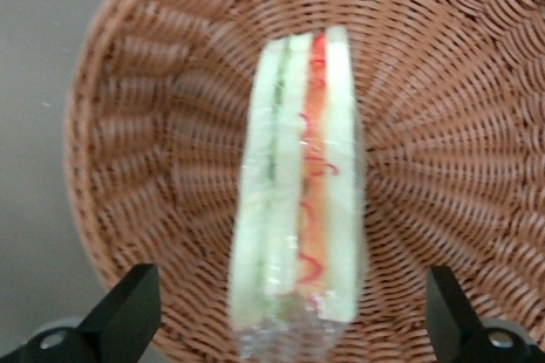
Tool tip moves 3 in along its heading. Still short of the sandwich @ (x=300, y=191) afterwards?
No.

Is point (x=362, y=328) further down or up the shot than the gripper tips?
Down.

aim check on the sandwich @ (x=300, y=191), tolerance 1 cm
No.

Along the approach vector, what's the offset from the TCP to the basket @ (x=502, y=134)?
10.6 cm.

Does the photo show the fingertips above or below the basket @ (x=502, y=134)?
Below.

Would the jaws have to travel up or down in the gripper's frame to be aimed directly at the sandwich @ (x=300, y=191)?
Up.

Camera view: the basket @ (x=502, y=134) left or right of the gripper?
Right.

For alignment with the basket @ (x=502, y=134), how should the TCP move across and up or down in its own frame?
11.2 cm right / 3.1 cm up.

